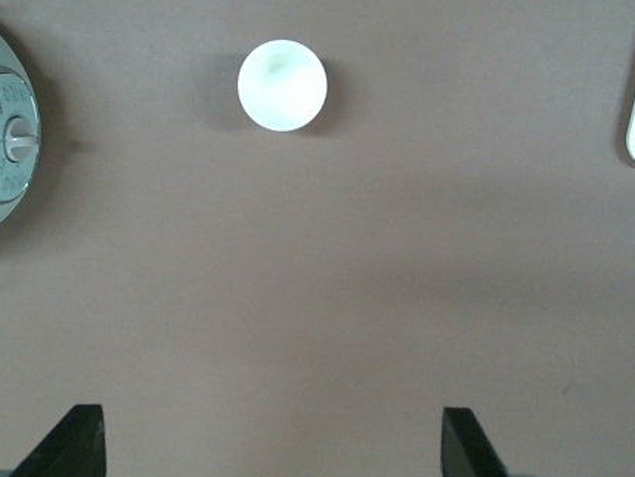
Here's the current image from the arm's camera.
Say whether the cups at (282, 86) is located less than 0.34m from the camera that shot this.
nope
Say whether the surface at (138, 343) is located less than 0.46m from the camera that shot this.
nope
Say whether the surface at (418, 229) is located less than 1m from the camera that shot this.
yep
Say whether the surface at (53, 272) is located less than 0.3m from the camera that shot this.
nope
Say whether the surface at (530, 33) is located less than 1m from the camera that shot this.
yep
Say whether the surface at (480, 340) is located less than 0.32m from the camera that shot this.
nope
